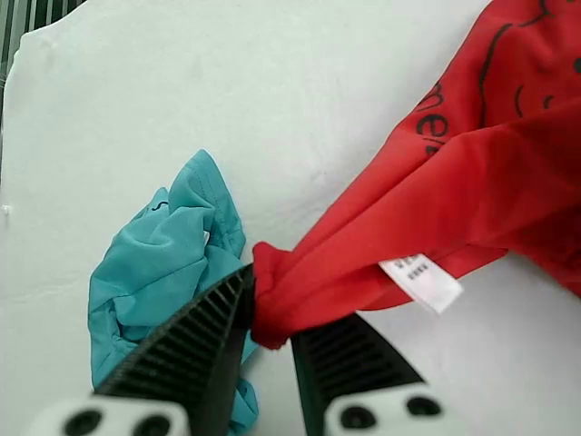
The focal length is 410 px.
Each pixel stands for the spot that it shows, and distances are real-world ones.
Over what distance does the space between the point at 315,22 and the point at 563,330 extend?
0.251 m

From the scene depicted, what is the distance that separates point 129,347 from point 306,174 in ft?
0.515

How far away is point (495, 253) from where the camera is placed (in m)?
0.204

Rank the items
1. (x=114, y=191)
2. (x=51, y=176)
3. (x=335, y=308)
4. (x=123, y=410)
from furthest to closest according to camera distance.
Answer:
(x=51, y=176) > (x=114, y=191) > (x=335, y=308) > (x=123, y=410)

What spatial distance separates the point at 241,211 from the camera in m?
0.298

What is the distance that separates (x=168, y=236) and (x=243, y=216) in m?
0.064

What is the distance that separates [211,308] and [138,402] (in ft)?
0.124

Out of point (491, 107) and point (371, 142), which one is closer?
point (491, 107)

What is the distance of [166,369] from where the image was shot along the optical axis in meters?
0.088

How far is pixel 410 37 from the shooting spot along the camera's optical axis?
0.262 meters

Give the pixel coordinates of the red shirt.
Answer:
(472, 182)

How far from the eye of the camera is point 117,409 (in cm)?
7.2

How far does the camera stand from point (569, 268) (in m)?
0.176

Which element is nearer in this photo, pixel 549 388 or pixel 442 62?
pixel 549 388

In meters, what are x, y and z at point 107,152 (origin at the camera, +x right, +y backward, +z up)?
(-0.174, -0.393, 0.062)

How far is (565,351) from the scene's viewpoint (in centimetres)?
19.0

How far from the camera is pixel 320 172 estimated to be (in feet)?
0.896

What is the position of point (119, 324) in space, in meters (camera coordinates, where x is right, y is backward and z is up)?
(-0.107, -0.257, -0.067)
